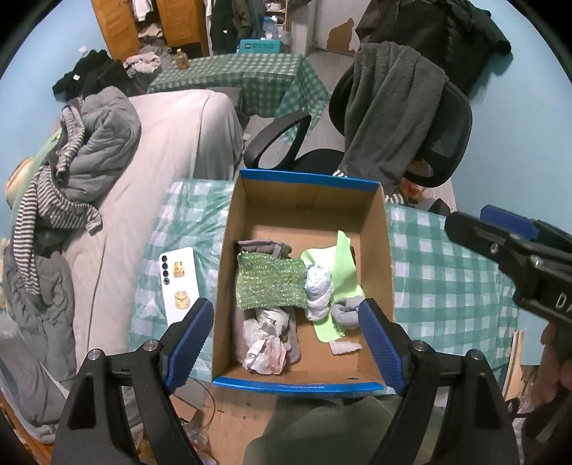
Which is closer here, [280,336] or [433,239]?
[280,336]

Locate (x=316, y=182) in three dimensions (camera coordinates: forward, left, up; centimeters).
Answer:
(33.4, -5.0, 9.2)

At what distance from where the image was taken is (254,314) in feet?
1.021

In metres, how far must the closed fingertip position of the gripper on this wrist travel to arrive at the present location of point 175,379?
0.079

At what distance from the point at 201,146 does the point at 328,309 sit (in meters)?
0.865

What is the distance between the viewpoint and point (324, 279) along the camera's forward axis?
0.306 m

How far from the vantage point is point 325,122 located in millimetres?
1458

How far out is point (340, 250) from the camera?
0.333 meters

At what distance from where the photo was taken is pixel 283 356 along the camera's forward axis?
0.282 m

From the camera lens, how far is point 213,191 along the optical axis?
434 mm

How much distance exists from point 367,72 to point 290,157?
40.1cm

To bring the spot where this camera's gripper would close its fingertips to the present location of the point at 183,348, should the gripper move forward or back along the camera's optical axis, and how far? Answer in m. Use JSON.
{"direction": "back", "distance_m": 0.049}

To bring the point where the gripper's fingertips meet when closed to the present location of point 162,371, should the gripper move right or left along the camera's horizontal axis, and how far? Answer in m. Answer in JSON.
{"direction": "left", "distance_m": 0.048}

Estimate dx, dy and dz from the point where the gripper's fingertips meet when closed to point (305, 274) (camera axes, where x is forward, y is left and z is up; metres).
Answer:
(0.190, -0.031, -0.014)

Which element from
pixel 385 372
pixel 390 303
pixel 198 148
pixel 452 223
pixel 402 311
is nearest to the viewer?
pixel 385 372

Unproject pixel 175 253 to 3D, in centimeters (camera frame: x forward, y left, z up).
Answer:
(38.2, 20.9, -2.3)

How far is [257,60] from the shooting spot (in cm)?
121.8

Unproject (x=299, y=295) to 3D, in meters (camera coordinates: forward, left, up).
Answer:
(0.306, -0.020, -0.077)

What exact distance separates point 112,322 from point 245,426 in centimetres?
82.7

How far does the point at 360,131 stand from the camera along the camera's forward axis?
0.616m

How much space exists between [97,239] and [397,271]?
3.322 ft

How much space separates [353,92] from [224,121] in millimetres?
704

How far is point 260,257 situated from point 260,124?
143.7 cm

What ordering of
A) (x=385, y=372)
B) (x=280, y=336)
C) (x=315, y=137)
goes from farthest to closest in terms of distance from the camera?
1. (x=315, y=137)
2. (x=280, y=336)
3. (x=385, y=372)

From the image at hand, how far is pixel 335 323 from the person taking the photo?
0.351 m

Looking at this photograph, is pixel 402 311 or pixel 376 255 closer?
pixel 376 255

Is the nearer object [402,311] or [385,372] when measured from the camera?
[385,372]
